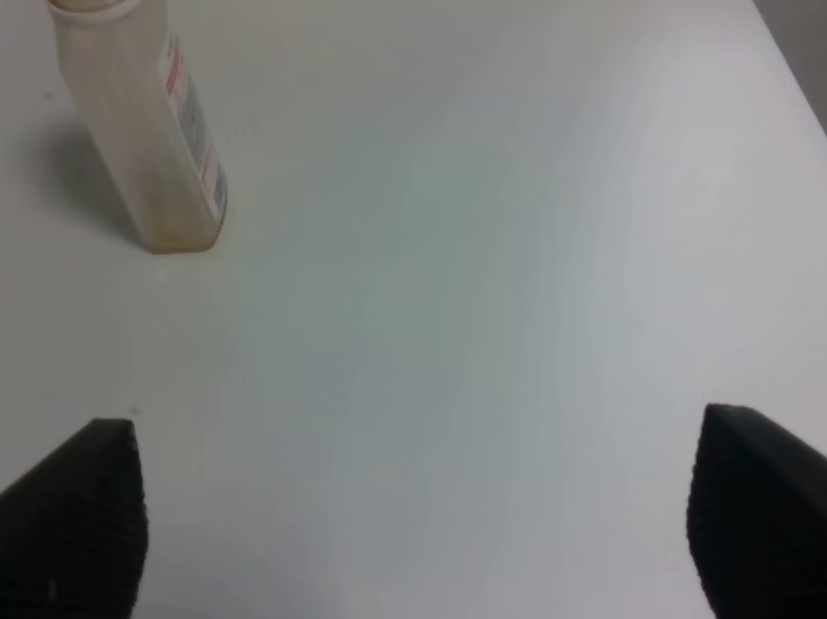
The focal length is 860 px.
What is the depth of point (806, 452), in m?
0.103
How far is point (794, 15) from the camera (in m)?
0.559
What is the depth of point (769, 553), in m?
0.102
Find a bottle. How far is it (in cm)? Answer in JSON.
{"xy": [139, 106], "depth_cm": 34.0}
